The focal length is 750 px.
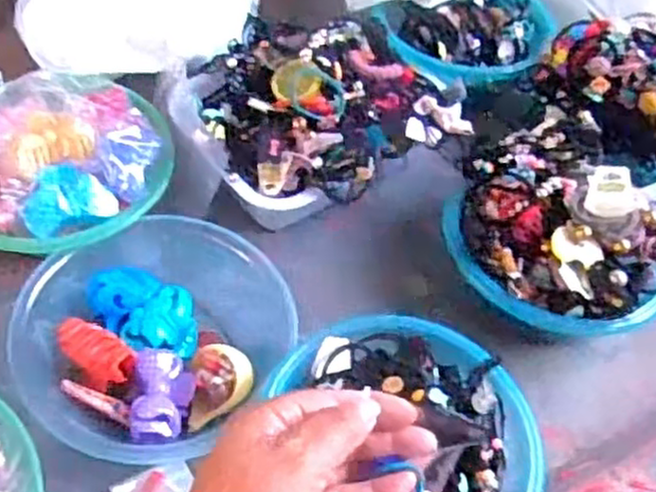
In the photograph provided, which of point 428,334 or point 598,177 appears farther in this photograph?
point 598,177

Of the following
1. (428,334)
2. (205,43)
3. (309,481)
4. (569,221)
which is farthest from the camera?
(205,43)

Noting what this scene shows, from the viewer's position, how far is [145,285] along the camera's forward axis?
0.695 m

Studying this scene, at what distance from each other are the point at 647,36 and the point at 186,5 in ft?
1.797

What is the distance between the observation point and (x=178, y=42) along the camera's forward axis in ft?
2.914

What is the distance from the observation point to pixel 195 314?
2.379 ft

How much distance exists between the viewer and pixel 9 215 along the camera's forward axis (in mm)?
692

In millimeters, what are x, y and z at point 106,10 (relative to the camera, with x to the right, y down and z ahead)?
(-271, -287, 916)

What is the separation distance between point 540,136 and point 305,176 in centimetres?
24.2

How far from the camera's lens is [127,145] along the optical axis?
2.372ft

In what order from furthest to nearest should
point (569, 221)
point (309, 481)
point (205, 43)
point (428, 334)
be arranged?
point (205, 43)
point (569, 221)
point (428, 334)
point (309, 481)

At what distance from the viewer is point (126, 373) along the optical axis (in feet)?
2.100

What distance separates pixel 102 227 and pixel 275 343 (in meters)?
0.198

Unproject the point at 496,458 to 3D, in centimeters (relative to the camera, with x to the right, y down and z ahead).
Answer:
(13.3, 16.9, 60.5)

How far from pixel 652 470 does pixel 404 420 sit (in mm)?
653

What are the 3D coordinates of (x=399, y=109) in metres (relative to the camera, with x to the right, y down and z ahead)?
(0.074, -0.142, 0.794)

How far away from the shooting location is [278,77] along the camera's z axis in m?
0.776

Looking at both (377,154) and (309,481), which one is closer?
(309,481)

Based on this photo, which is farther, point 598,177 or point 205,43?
point 205,43

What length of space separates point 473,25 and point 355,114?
291 mm

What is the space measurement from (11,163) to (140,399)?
0.256 meters

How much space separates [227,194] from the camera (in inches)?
29.80

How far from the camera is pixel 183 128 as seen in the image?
2.579 ft
